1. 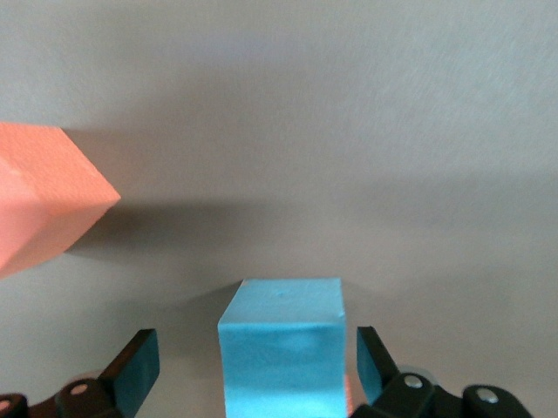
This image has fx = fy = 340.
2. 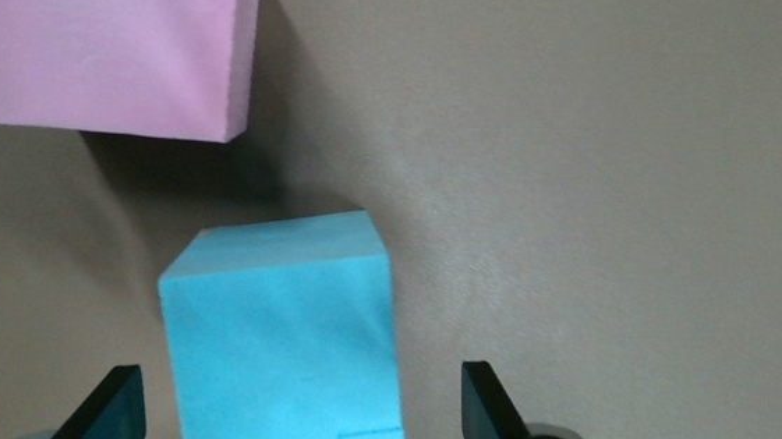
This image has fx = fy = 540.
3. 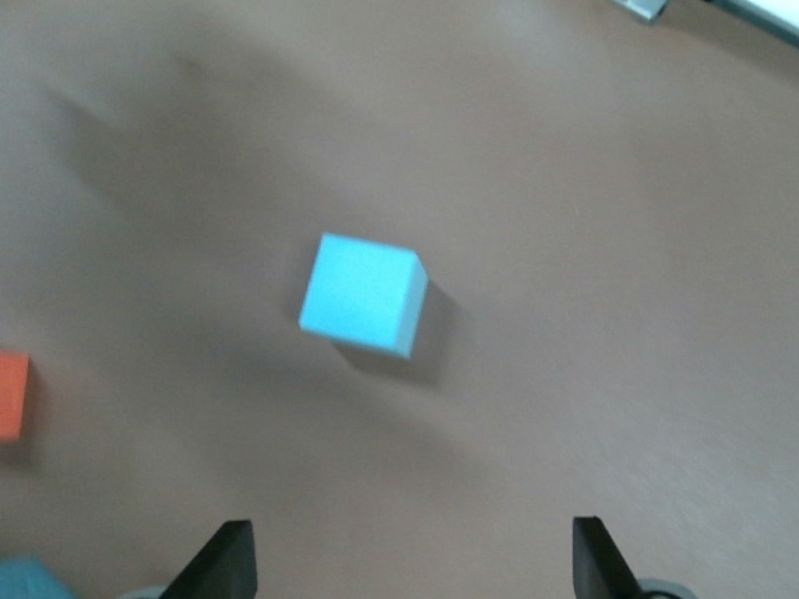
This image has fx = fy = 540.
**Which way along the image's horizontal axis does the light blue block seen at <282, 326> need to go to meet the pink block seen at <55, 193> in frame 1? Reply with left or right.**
left

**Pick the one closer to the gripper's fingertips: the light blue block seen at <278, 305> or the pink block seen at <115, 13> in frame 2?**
light blue block

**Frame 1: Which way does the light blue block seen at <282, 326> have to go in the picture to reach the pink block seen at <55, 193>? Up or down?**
up

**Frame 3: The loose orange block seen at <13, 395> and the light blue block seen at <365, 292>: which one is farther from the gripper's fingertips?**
loose orange block

